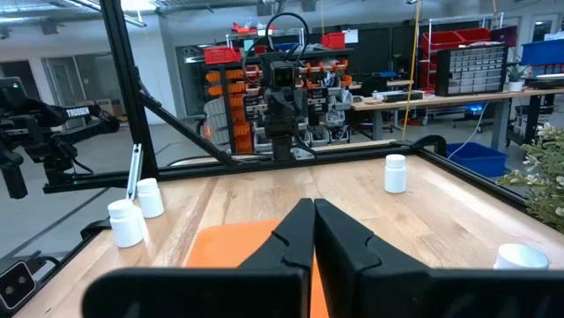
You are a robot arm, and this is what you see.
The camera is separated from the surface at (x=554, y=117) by 2606 mm.
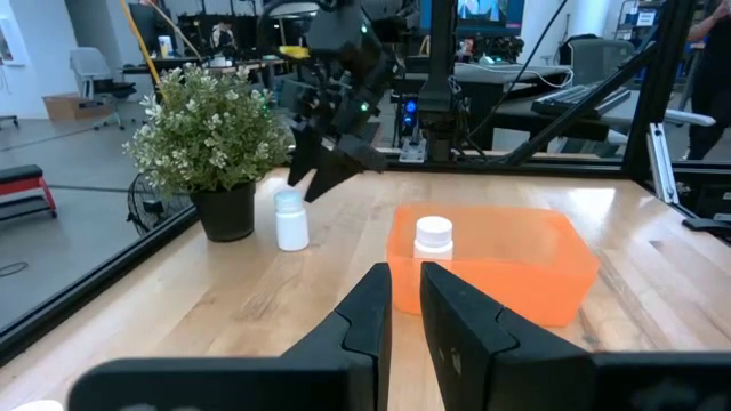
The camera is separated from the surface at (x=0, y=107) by 3906 mm.
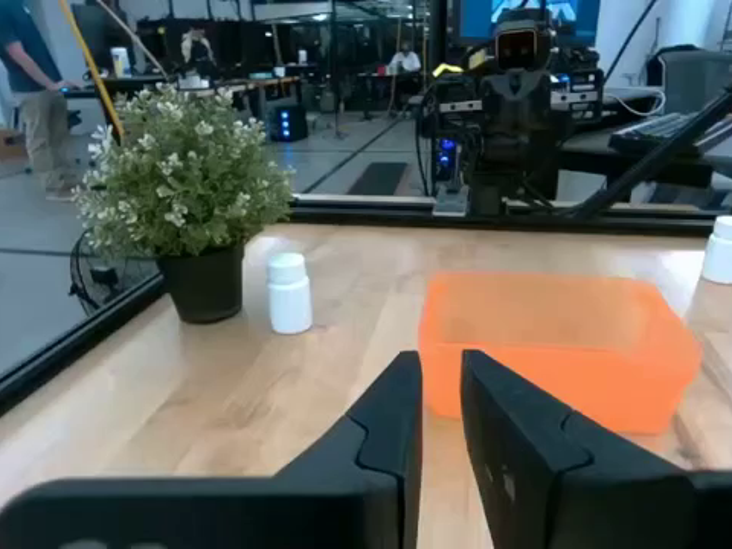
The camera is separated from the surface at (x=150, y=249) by 434 mm.
